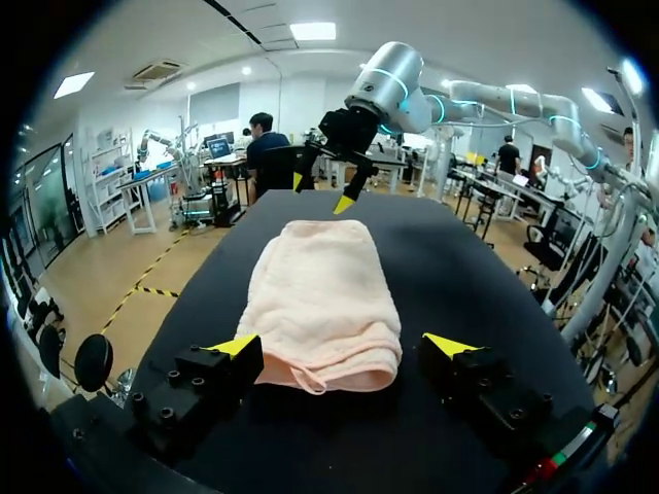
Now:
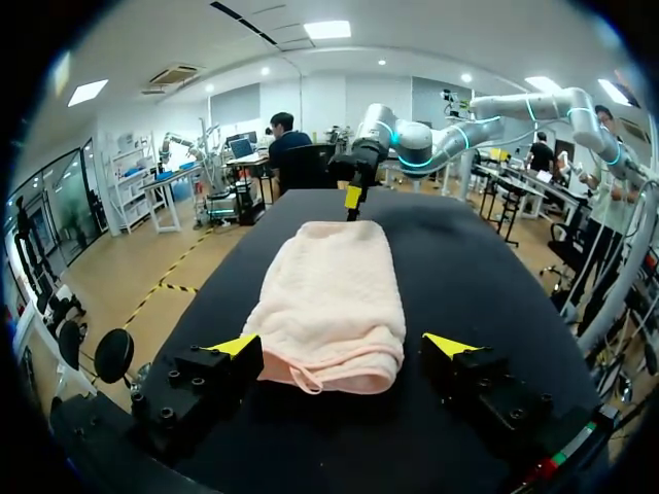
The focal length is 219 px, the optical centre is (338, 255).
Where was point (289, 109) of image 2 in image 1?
[268, 110]
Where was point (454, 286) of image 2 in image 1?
[440, 284]
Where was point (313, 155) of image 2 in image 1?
[290, 157]
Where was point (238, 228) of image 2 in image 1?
[214, 230]
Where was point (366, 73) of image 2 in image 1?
[346, 76]
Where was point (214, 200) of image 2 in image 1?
[190, 200]
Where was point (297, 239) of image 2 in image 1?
[281, 238]
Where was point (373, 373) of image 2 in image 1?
[377, 368]
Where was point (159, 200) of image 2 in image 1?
[135, 200]
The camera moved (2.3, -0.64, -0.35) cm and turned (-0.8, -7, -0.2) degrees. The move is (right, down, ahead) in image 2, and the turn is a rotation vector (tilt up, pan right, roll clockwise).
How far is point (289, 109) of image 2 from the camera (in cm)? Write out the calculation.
In image 1: (268, 110)
Lens distortion: too large to triangulate
Estimated depth ≈ 359.4 cm
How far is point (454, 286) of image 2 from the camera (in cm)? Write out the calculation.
In image 1: (440, 284)
Lens distortion: too large to triangulate
Estimated depth ≈ 33.5 cm
